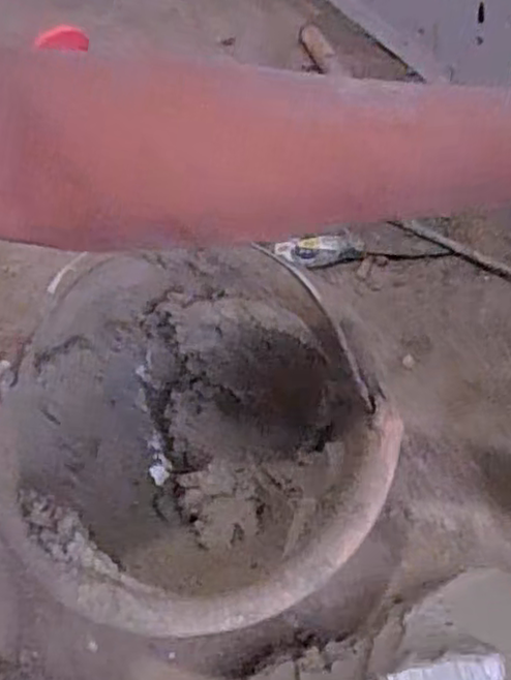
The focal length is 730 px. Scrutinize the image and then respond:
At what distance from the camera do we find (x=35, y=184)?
288mm

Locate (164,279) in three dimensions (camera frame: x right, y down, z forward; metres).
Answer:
(-0.064, -0.043, 0.524)

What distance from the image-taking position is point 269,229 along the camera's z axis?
303mm

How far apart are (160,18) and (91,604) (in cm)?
85.4

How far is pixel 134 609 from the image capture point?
0.388m

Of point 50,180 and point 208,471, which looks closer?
point 50,180

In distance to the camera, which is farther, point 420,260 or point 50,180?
point 420,260

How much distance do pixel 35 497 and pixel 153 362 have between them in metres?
0.155

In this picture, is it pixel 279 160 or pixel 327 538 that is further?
pixel 327 538

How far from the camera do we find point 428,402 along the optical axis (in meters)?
0.646

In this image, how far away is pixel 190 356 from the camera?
540mm

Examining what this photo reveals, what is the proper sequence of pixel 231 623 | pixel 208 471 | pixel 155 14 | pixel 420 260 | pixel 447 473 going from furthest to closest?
1. pixel 155 14
2. pixel 420 260
3. pixel 447 473
4. pixel 208 471
5. pixel 231 623

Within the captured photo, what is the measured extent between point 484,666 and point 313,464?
0.581ft

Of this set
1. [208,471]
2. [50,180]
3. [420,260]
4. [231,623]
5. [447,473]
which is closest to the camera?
[50,180]

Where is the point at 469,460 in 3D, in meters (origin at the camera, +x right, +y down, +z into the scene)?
(0.181, 0.102, 0.613)

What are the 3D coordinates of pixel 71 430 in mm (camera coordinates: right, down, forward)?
(-123, 61, 500)

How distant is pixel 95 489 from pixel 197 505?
7.0cm

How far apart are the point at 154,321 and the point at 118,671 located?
248 mm

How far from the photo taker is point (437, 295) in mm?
717

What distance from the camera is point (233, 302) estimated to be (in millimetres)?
533

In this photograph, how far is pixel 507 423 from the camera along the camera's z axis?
63.2 cm

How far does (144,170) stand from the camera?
0.291m

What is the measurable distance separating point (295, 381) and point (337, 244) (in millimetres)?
211
